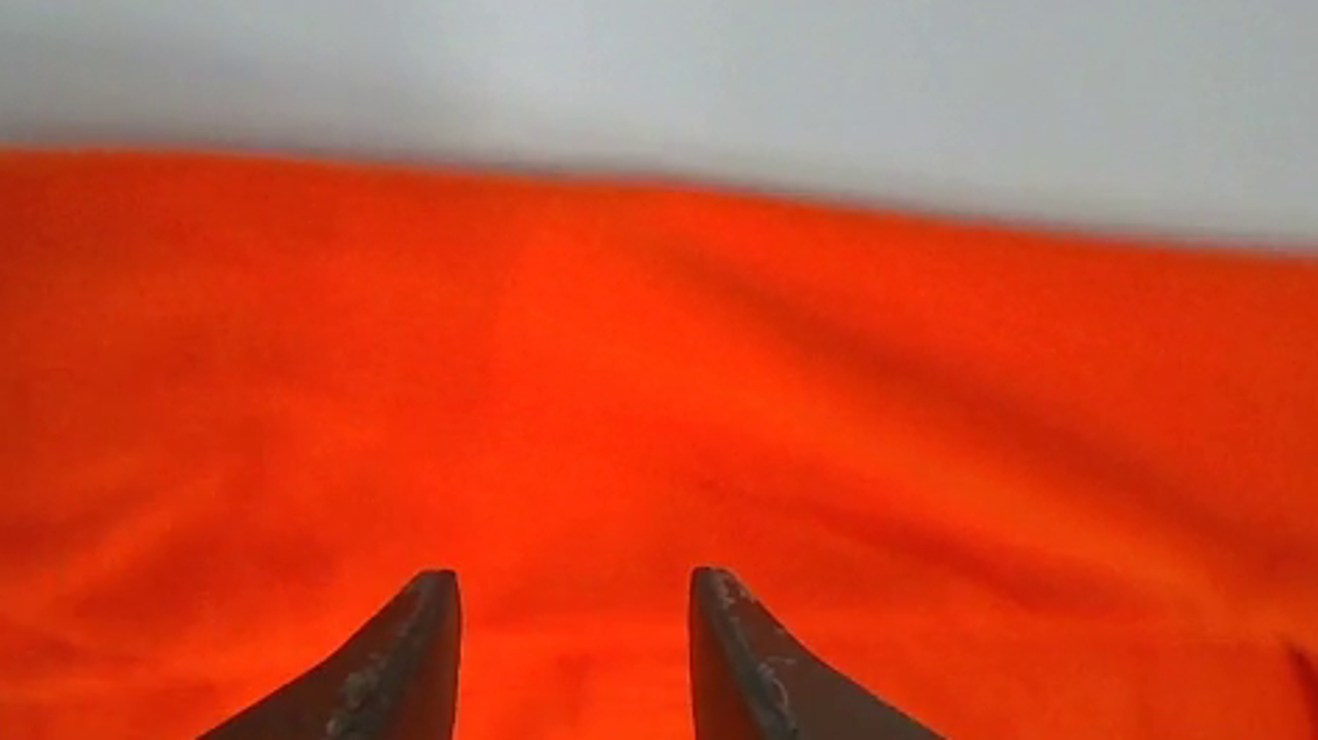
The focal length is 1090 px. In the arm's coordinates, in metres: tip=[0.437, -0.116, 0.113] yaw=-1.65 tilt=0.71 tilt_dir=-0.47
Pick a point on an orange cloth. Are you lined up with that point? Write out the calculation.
Orange cloth: at (1115, 504)
Spot straight below the gripper: (436, 442)
Offset right in the picture ~ 0.182 m
Offset up in the picture ~ -0.031 m
Picture right, in the arm's axes = (cos(yaw), sin(yaw)) = (cos(-1.65), sin(-1.65)) = (-0.079, -0.997)
Picture up, in the arm's axes = (-sin(yaw), cos(yaw)) = (0.997, -0.079)
Move = offset right * picture right + offset up * picture up = 0.182 * (-0.079, -0.997) + (-0.031) * (0.997, -0.079) = (-0.045, -0.179) m
New position = tip + move = (0.437, -0.116) + (-0.045, -0.179) = (0.392, -0.295) m
Length of the move = sqrt((-0.045)**2 + (-0.179)**2) = 0.185 m
Lined up (within 0.02 m)? 0.185 >= 0.02, so no
